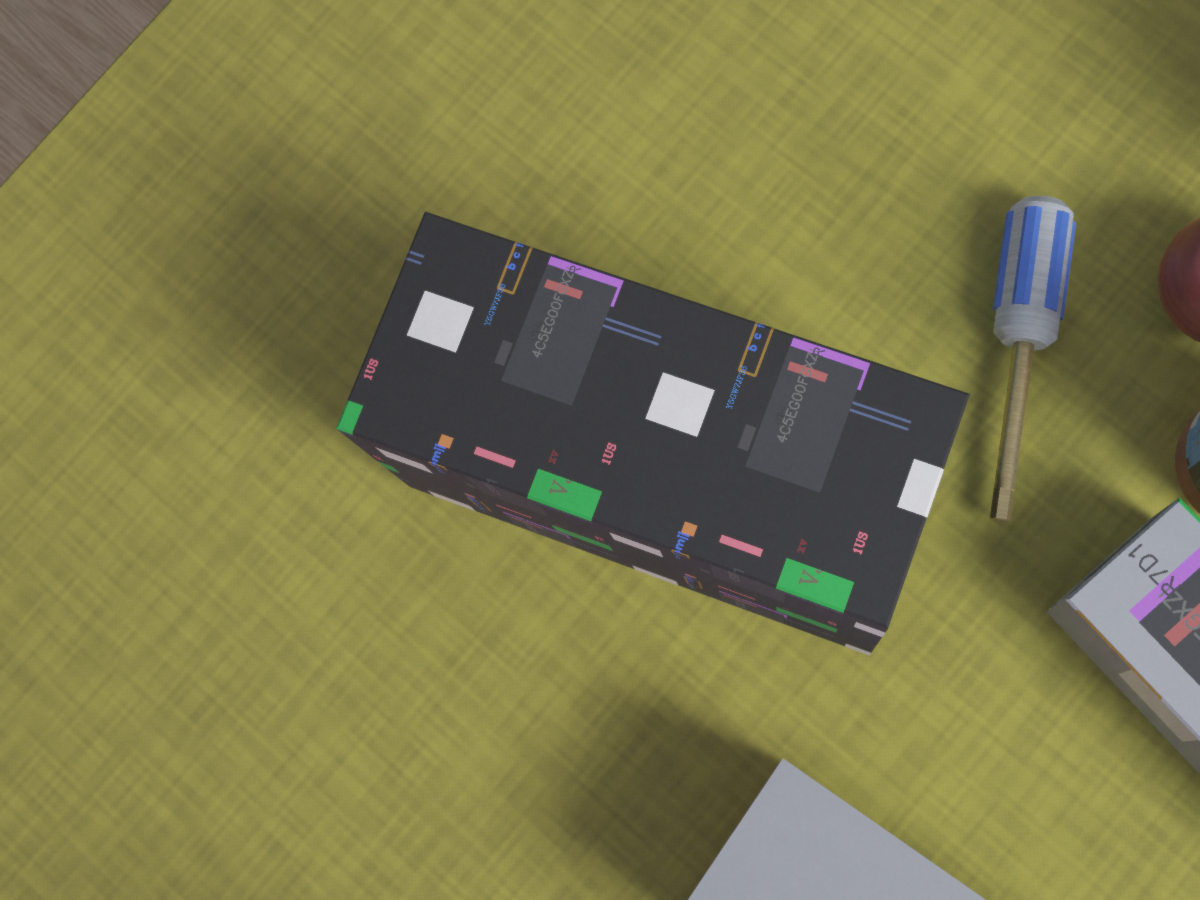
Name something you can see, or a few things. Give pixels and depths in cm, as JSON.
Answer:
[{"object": "box", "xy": [654, 430], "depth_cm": 44.5}]

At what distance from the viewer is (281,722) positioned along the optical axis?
0.536 metres

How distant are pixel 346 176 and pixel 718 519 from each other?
21.2 cm

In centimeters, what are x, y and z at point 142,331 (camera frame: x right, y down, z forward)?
(-15.8, -4.1, 56.9)

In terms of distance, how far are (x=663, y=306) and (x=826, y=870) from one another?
6.40 inches

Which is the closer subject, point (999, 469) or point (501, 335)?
point (501, 335)

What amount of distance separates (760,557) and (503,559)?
0.419 ft

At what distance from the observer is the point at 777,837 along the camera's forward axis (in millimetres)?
460

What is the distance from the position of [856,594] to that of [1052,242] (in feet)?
0.511

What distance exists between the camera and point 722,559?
0.436m

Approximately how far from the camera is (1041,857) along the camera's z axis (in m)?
0.503

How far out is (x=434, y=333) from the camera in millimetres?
457

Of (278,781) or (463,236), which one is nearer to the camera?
(463,236)

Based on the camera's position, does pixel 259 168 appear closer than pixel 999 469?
No

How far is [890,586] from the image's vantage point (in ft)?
1.412

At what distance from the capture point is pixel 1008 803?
507 millimetres

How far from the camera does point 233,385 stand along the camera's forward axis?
1.841ft

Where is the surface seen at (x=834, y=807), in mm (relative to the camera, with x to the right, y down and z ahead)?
(65, 100, 460)
